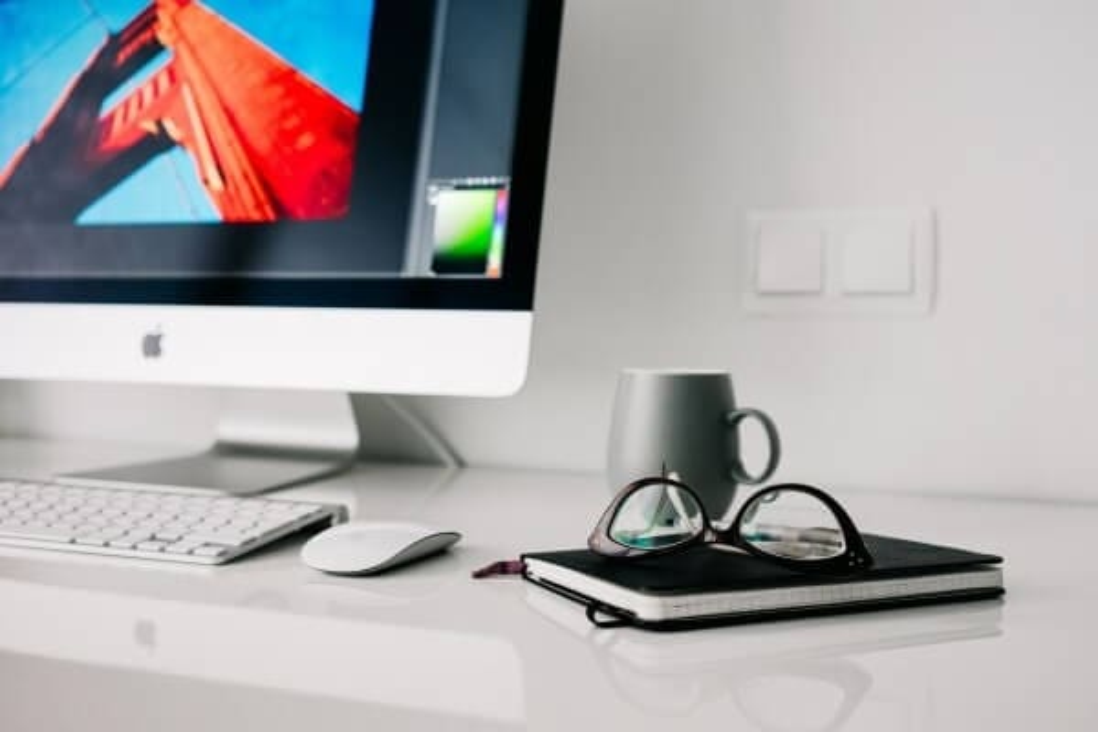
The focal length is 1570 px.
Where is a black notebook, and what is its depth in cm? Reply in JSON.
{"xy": [758, 582], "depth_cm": 78.8}
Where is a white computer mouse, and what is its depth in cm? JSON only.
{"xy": [374, 546], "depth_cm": 89.2}
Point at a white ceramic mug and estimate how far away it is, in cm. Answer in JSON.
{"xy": [683, 434], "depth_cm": 101.5}
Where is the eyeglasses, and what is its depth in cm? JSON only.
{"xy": [753, 529], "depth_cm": 83.3}
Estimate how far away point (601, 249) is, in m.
1.32
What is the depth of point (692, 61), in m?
1.29
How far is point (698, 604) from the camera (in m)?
0.78
